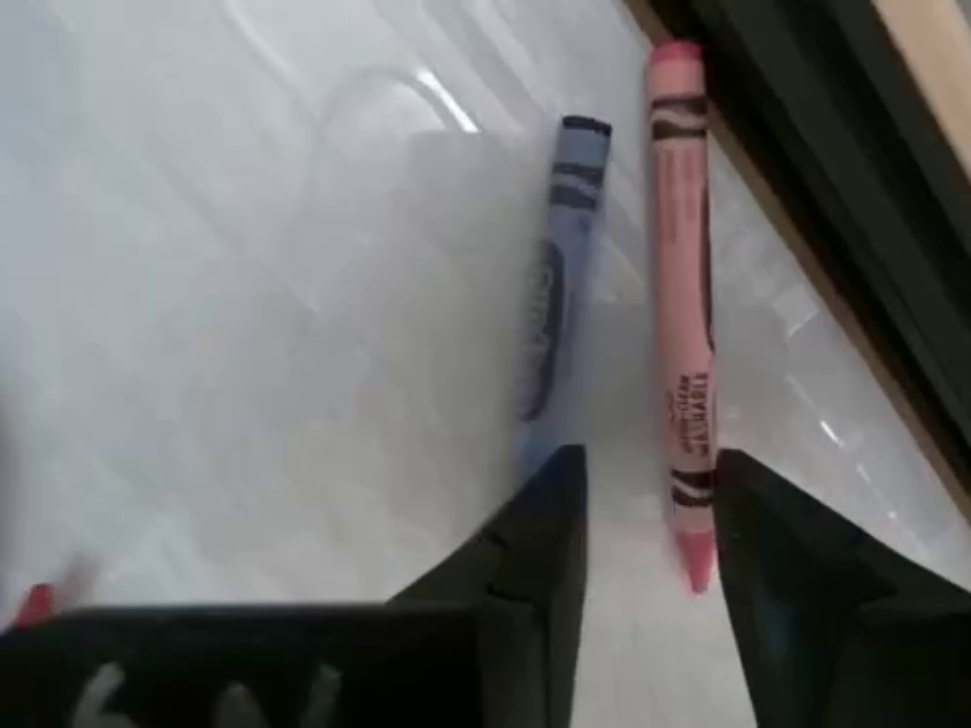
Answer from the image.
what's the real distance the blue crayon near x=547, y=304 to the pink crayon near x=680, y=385 roughly 24 millimeters
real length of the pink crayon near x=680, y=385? It measures roughly 86 millimeters.
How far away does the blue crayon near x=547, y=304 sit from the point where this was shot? Looks like 97 millimeters.
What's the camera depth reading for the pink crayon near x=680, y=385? Close to 102 millimeters.
